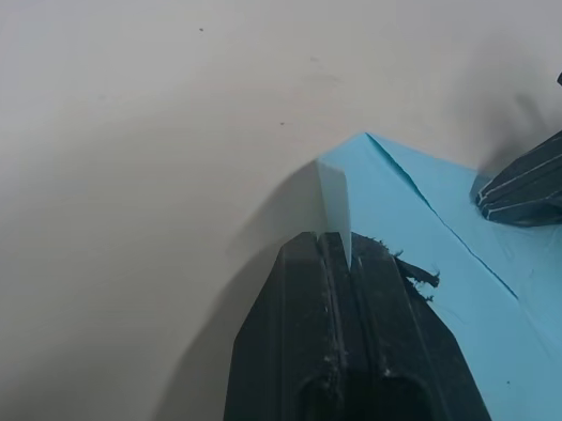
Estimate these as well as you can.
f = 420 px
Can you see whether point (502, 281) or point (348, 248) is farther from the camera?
point (502, 281)
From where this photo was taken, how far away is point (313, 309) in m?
0.06
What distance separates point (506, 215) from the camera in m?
0.13
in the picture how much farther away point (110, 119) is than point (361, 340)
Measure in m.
0.04
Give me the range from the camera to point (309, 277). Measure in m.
0.07
